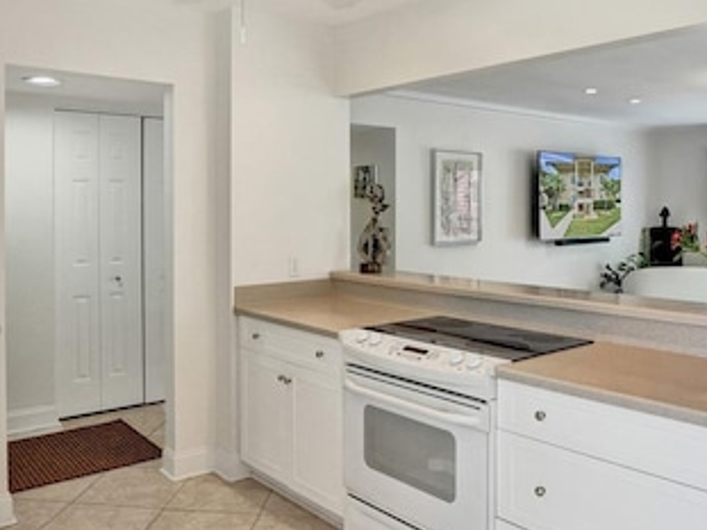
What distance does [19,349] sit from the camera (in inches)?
172

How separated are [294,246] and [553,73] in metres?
2.45

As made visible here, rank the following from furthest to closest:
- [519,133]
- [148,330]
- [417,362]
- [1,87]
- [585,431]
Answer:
[519,133] → [148,330] → [1,87] → [417,362] → [585,431]

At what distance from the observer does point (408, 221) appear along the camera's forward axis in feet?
18.2

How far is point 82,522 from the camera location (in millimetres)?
3196

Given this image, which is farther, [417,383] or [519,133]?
[519,133]

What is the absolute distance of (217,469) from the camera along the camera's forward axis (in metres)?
3.77

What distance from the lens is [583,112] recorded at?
6891mm

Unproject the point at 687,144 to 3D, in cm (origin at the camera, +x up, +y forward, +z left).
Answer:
(149, 826, -407)

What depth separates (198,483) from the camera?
12.0 feet

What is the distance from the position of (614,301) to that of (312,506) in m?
1.65

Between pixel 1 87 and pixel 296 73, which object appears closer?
pixel 1 87

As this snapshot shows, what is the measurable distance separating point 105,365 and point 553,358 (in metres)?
3.38

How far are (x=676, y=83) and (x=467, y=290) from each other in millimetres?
3243

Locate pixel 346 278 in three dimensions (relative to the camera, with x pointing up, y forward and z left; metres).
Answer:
(-0.07, 3.91, 0.04)

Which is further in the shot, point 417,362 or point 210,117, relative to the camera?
point 210,117

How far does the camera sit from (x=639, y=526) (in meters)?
2.01

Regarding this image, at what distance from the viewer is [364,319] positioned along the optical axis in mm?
3248

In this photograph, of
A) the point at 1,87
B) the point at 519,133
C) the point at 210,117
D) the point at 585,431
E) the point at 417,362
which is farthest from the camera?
the point at 519,133

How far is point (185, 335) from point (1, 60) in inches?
64.1

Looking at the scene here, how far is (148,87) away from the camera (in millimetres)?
3655

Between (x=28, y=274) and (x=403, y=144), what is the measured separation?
2.93m

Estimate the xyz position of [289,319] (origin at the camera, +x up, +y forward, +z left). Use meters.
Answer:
(-0.25, 3.24, 0.30)
